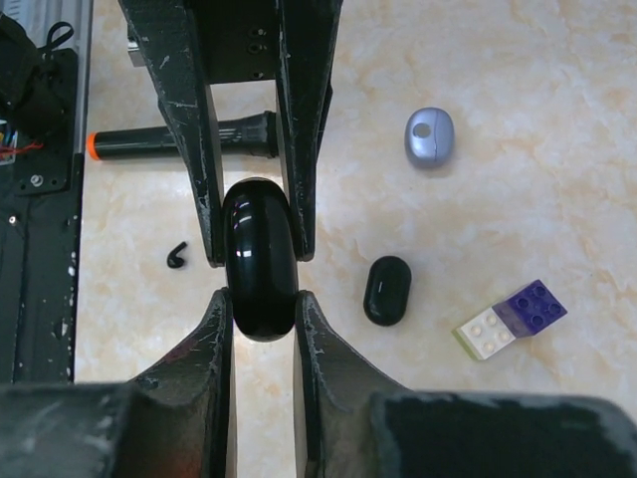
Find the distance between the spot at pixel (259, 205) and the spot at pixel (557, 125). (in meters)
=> 0.437
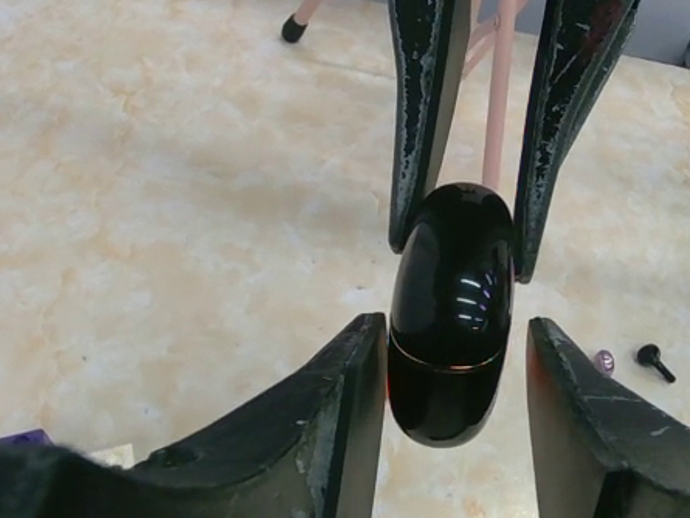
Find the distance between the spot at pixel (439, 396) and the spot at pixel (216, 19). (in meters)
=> 0.632
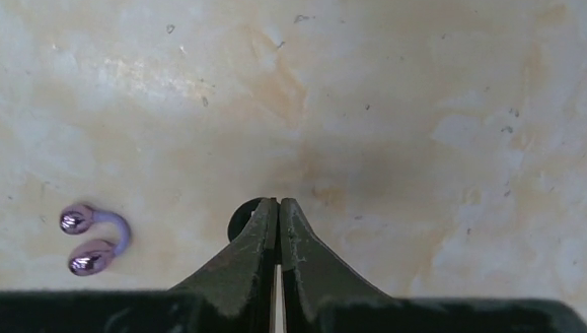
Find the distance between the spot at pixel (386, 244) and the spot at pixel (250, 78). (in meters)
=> 0.091
